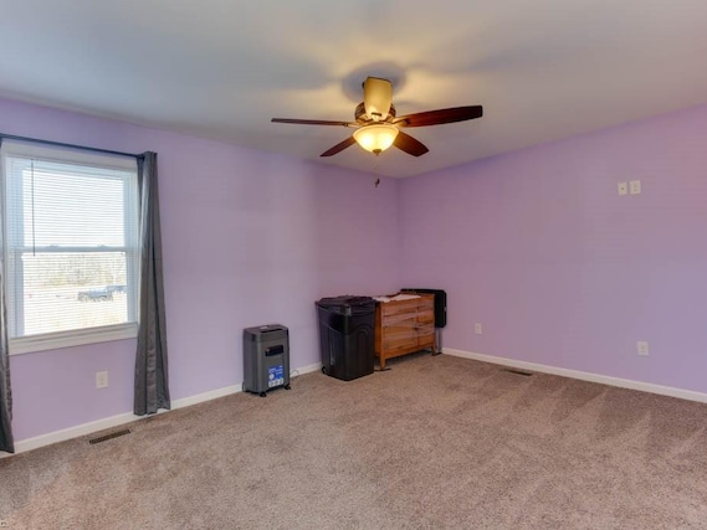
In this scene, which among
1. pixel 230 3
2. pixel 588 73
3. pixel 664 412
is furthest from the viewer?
pixel 664 412

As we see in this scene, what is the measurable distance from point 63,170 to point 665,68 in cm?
408

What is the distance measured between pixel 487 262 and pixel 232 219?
9.25 feet

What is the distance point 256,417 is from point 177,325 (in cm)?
104

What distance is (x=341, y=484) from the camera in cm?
206

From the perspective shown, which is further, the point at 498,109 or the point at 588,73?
the point at 498,109

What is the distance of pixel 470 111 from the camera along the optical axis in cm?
208

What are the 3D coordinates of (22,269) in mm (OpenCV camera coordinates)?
(-2234, 34, 2581)

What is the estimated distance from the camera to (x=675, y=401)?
9.83ft

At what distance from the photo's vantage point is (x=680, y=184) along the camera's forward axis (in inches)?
120

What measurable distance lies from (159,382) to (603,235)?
4.07 meters

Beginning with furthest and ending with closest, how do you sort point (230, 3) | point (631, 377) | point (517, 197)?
point (517, 197)
point (631, 377)
point (230, 3)

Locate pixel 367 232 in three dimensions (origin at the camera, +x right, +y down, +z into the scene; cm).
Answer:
(18, -41, 485)

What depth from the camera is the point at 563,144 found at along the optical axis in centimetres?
367

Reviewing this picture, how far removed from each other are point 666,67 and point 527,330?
257cm

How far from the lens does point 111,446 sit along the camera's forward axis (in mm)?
2564

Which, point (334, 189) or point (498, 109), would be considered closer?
point (498, 109)

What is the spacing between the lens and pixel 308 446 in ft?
8.15

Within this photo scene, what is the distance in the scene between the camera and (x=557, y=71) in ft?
7.60

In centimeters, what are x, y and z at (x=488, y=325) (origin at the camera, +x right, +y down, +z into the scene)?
(156, 70, 434)

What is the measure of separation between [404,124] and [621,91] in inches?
64.7

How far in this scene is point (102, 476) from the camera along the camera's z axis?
2.21 m

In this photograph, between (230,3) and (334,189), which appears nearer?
(230,3)
